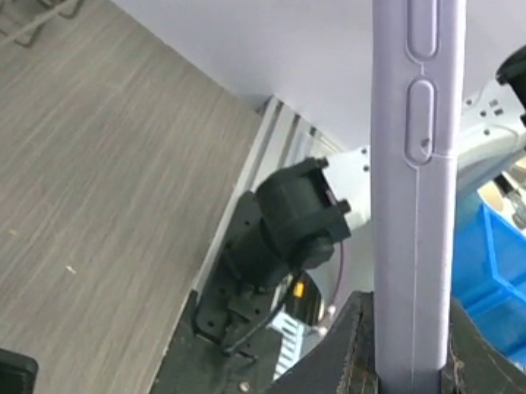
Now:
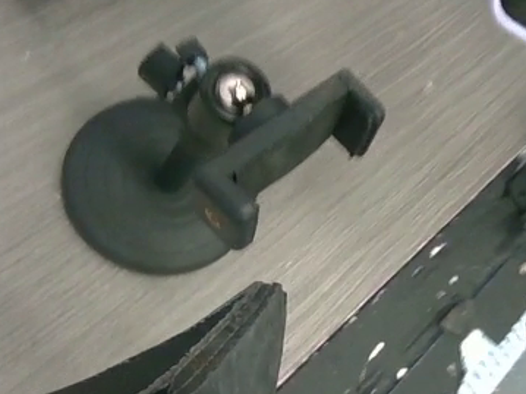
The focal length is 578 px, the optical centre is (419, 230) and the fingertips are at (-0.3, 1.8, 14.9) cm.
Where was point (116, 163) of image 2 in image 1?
out of view
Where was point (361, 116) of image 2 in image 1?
[9, 376]
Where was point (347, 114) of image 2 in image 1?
out of view
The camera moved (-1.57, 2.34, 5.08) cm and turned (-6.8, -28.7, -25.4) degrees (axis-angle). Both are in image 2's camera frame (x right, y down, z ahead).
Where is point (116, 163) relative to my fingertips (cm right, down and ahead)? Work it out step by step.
Match in image 1: out of view, so can't triangulate
Depth ≈ 33.1 cm
Right of the camera ≈ -17.5 cm
Down from the camera ≈ -3.9 cm
From the fingertips = (right, down, depth) - fingertips = (-17.5, -3.9, 33.1) - (-0.3, 1.8, 14.9) = (-17.2, -5.7, 18.2) cm
Is that point where the fingertips would close? no
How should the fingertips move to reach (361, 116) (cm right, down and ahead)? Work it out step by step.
Match in image 1: (9, 376)
Lens distortion: small
Corrected for the turn = (9, 376) rotated by (6.8, 28.7, 25.4) degrees = (342, 189)
Shift in y = 189 - 116 = 73 px
Pixels from centre = 189 - 230 = -41 px
Depth = (focal length · move down - pixels from centre · move ahead) / shift = (578 · 2.34 - (-41) · 5.08) / 73 = (1352.52 - (-208.28)) / 73 = 1560.8 / 73 = 21.4 cm
Right of the camera = (x - centre x) · depth / focal length = (361 - 419) · 21.4 / 578 = -2.1 cm
Down from the camera = (y - centre y) · depth / focal length = (116 - 230) · 21.4 / 578 = -4.2 cm
From the fingertips = (right, down, depth) - fingertips = (-2.1, -4.2, 21.4) - (-0.3, 1.8, 14.9) = (-1.8, -6.0, 6.5) cm
Is that point where the fingertips would close? no
